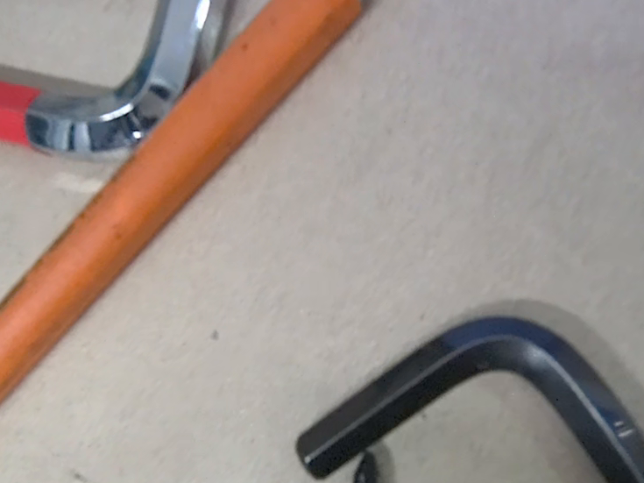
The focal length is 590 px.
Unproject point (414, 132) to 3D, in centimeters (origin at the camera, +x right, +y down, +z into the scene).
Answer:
(1.6, -1.6, 10.4)

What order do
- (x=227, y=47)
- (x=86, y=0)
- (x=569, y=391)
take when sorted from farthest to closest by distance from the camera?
1. (x=86, y=0)
2. (x=227, y=47)
3. (x=569, y=391)

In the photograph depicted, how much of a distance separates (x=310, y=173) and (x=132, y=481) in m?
0.063

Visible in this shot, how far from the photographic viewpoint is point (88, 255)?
0.352ft

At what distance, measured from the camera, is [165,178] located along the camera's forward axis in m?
0.106

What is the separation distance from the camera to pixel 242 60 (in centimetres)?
10.4

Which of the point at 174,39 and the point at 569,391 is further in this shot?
the point at 174,39

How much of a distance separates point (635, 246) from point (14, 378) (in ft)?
0.366

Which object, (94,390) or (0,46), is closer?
(94,390)

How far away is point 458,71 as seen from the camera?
0.339ft

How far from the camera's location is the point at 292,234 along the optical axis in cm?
10.7

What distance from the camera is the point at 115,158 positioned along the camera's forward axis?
0.116 m

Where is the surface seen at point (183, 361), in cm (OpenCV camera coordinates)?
(-2.5, 2.1, 10.9)

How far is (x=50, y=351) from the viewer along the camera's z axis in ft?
0.385

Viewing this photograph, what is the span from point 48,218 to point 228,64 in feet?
0.161

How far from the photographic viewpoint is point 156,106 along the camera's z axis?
0.109m

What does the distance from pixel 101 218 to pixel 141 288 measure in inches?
0.57

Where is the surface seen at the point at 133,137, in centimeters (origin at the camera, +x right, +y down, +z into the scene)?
(-3.3, -1.6, 11.0)

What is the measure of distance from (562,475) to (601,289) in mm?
28

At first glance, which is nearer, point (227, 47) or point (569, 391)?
point (569, 391)

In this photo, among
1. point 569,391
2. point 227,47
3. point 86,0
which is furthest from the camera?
point 86,0

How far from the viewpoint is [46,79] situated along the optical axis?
0.422 ft
